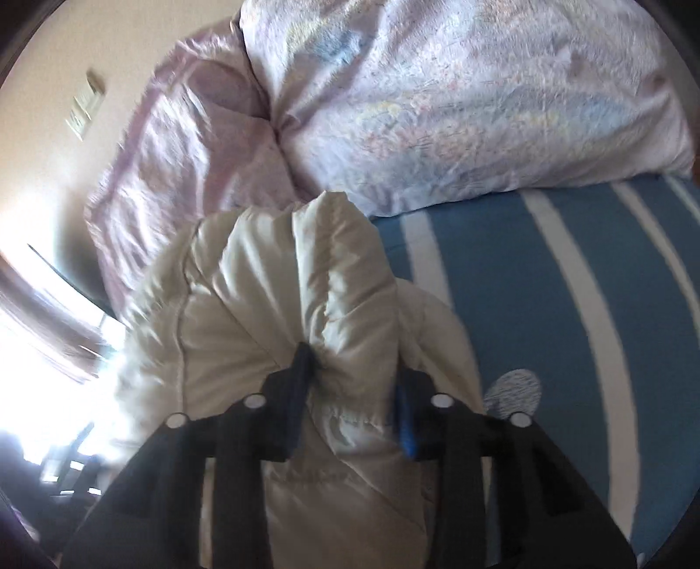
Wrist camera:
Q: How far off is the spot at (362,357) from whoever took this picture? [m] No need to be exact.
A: Depth: 0.09 meters.
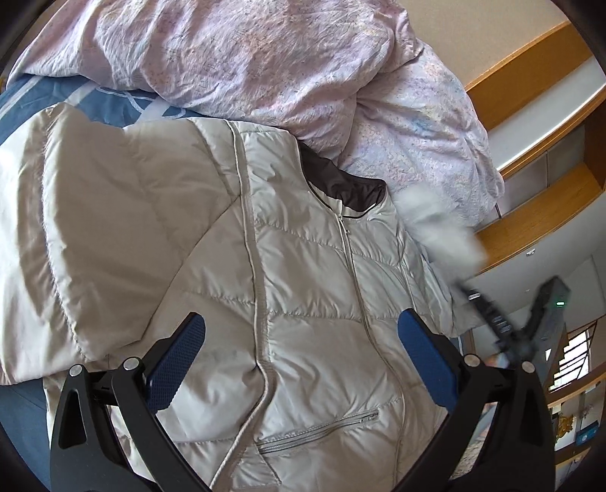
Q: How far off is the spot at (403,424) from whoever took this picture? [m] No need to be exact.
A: Depth: 0.18 meters.
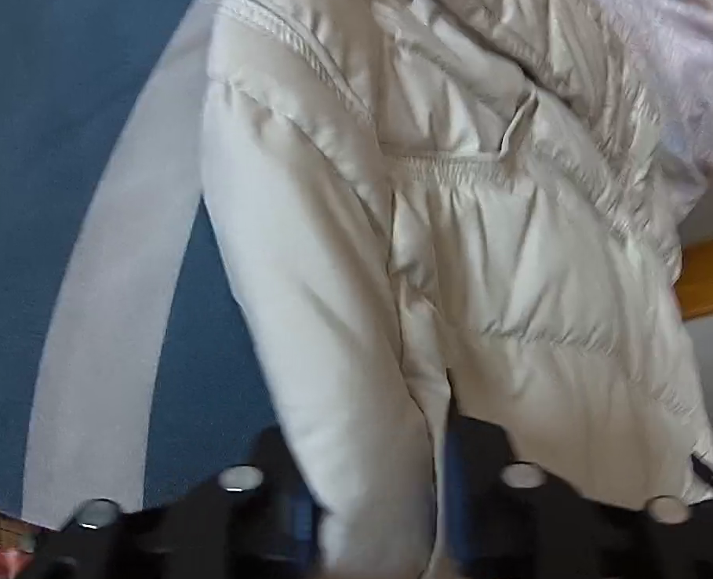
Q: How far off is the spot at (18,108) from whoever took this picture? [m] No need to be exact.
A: Depth: 0.09 meters.
